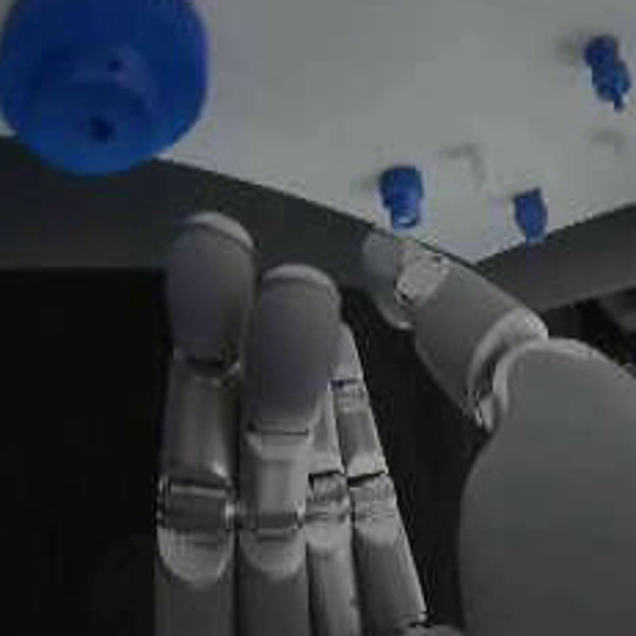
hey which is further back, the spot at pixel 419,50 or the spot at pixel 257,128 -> The spot at pixel 257,128.
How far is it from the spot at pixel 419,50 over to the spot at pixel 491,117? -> Approximately 0.048 meters.
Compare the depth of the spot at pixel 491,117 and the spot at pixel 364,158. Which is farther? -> The spot at pixel 364,158.
